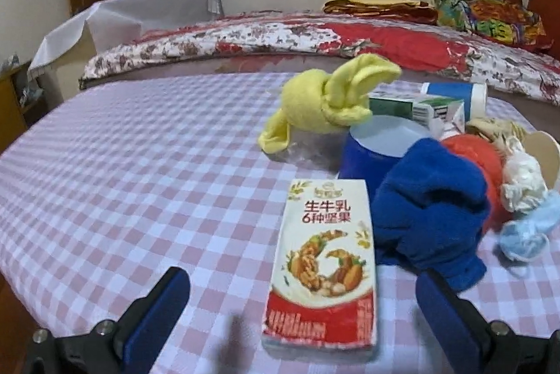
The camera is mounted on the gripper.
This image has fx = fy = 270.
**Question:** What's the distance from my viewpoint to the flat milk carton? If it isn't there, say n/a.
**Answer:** 0.130 m

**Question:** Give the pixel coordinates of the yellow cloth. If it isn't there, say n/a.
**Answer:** (334, 100)

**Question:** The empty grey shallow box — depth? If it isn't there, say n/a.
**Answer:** n/a

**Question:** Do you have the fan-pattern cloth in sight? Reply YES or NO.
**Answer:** NO

